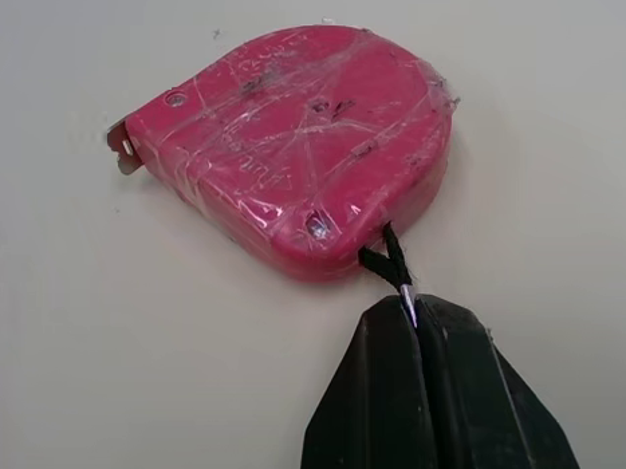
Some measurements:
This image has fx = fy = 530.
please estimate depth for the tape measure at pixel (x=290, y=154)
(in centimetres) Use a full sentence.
The depth of the tape measure at pixel (x=290, y=154) is 10.8cm.
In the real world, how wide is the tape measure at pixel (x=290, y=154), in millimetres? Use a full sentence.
The width across the tape measure at pixel (x=290, y=154) works out to 62mm.
